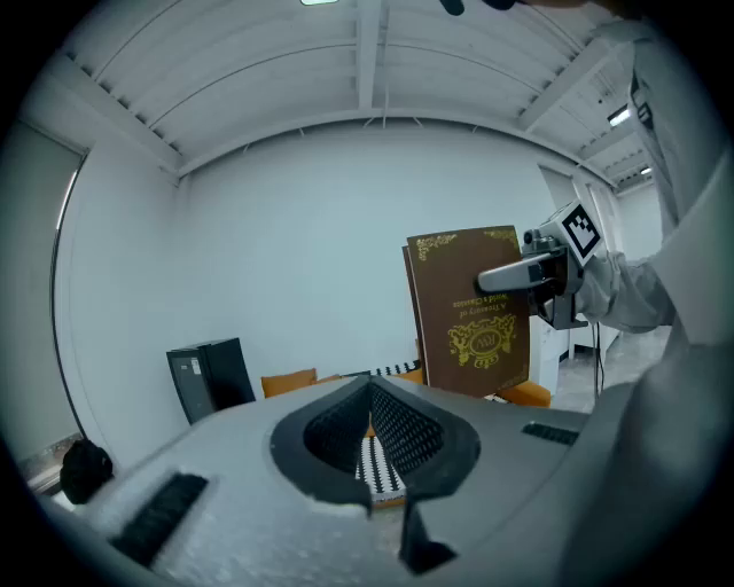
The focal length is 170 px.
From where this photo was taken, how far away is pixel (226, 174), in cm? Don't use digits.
One hundred twelve centimetres.

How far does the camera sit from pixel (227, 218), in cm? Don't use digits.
One hundred eleven centimetres.

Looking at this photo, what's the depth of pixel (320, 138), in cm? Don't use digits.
One hundred eighteen centimetres.

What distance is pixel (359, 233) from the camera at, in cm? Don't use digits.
One hundred sixteen centimetres.

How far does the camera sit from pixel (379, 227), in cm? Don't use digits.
One hundred sixteen centimetres.

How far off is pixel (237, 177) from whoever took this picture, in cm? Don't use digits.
One hundred thirteen centimetres.

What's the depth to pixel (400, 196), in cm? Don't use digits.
One hundred eighteen centimetres.

